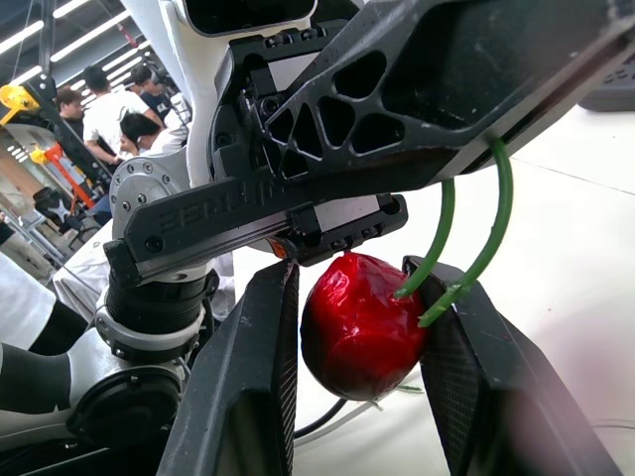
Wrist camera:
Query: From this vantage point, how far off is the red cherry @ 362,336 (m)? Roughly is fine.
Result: roughly 0.07 meters
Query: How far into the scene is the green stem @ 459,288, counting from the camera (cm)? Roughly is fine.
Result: roughly 7 centimeters
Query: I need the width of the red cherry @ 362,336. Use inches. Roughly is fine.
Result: roughly 1 inch
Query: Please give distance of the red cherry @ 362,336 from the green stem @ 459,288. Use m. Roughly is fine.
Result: roughly 0.02 meters
